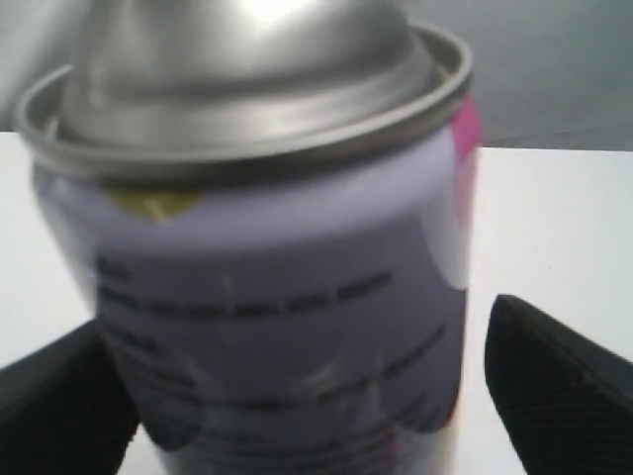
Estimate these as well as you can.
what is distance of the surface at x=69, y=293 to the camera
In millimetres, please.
242 millimetres or so.
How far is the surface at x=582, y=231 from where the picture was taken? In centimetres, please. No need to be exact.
I'd estimate 25 centimetres.
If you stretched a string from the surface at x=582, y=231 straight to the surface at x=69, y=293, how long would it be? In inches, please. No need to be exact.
About 10 inches.
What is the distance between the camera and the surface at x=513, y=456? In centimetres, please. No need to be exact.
That's 16 centimetres.
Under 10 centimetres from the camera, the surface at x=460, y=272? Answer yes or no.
no
